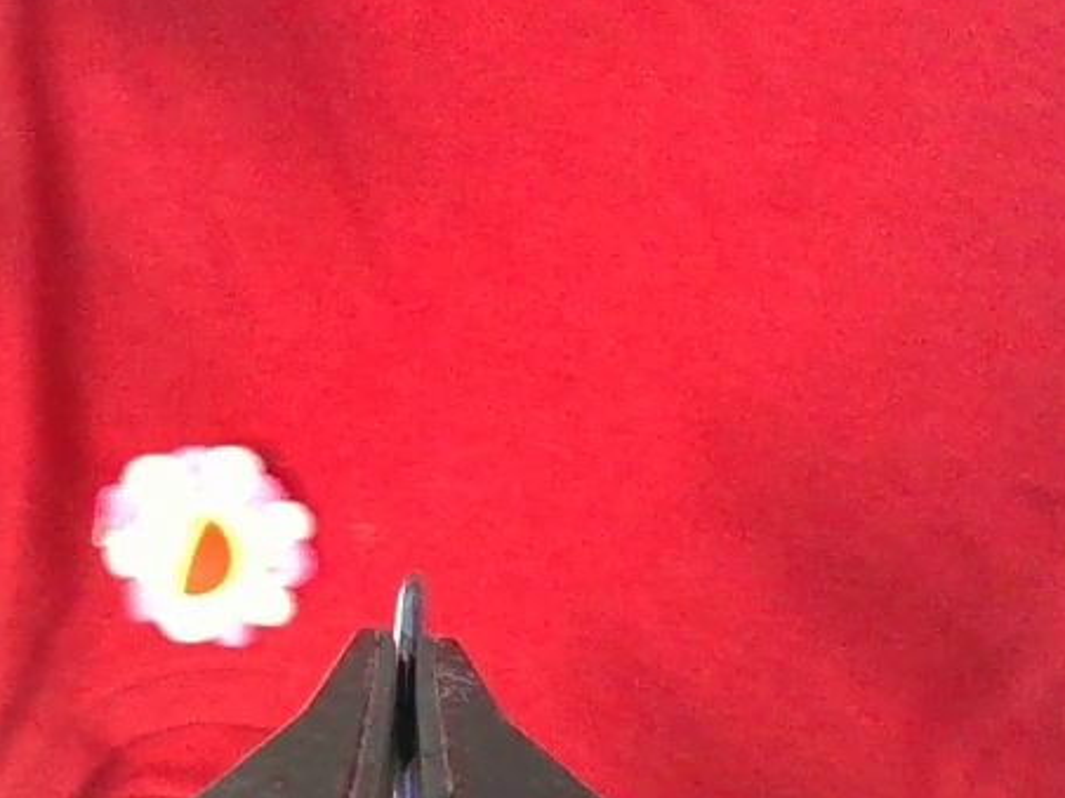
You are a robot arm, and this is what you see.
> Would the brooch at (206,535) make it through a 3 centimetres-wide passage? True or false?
false
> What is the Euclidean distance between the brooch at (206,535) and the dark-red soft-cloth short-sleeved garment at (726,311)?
approx. 17.6 centimetres
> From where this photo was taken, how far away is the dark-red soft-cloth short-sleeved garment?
approx. 29.6 centimetres
